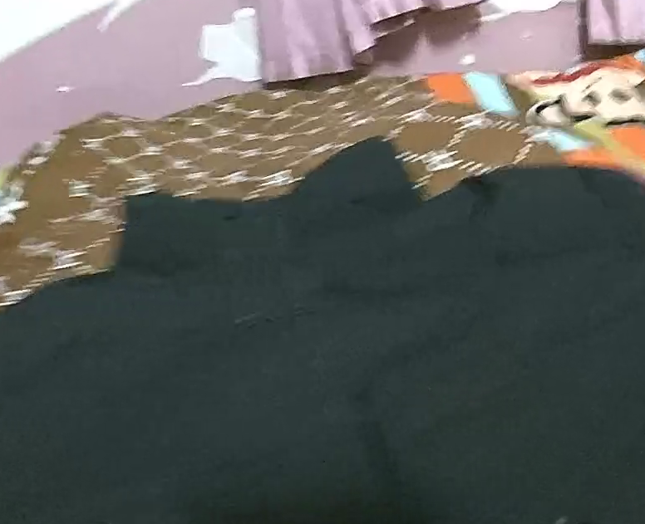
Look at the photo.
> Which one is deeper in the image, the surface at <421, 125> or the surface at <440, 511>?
The surface at <421, 125>
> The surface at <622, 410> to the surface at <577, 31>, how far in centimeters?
~119.8 centimetres
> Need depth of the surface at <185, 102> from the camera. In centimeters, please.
~109.2 centimetres
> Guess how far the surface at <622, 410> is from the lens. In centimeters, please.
~16.1 centimetres
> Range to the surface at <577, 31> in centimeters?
~104.5 centimetres
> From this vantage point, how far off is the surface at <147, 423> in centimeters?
~20.9 centimetres
